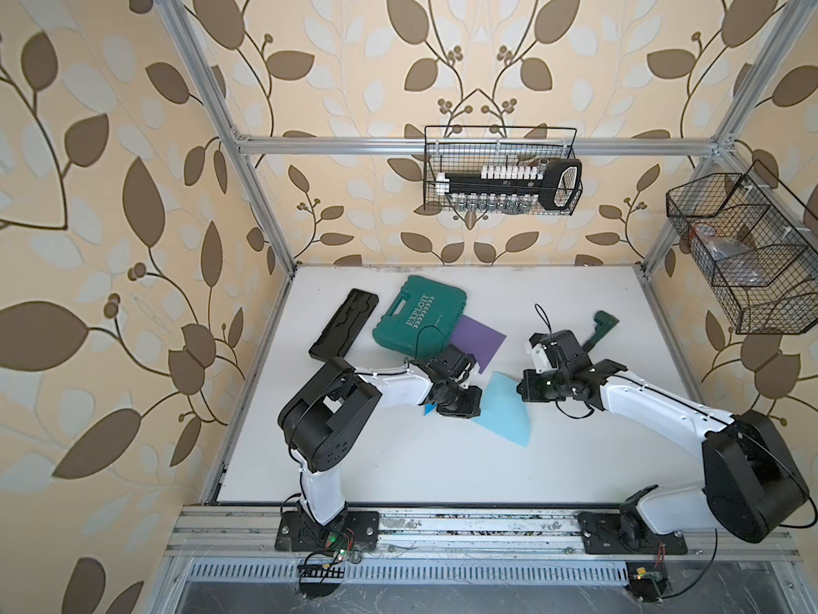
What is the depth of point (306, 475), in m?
0.542
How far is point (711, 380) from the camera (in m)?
0.984
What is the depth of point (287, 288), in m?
1.251
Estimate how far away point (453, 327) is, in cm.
104.5
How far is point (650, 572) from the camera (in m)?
0.714
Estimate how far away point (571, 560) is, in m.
0.717
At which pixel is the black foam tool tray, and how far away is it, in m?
(337, 338), 1.037 m
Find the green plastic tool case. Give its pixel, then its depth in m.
(422, 320), 1.029 m
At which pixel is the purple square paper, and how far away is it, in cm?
(472, 336), 109.5 cm
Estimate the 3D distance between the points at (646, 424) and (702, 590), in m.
0.404
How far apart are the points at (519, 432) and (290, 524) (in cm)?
51.5
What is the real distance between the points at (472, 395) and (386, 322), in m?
0.341
